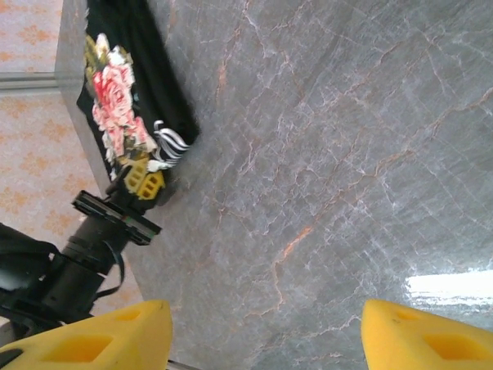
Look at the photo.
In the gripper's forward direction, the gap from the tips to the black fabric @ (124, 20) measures 34 cm.
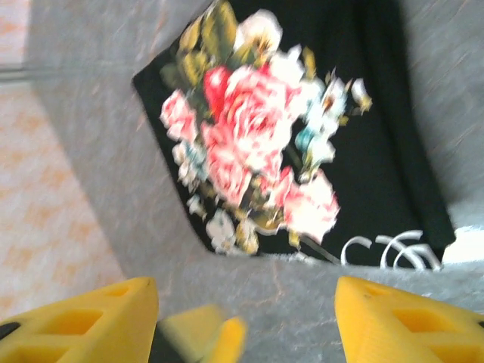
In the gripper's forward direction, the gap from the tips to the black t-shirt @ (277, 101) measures 14 cm.
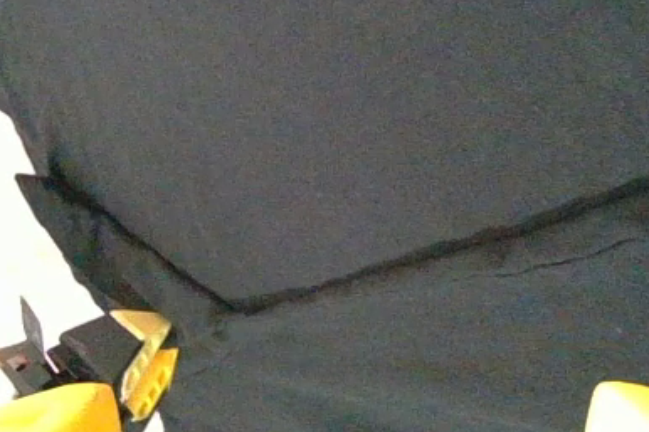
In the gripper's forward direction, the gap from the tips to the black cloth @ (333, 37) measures 17 cm.
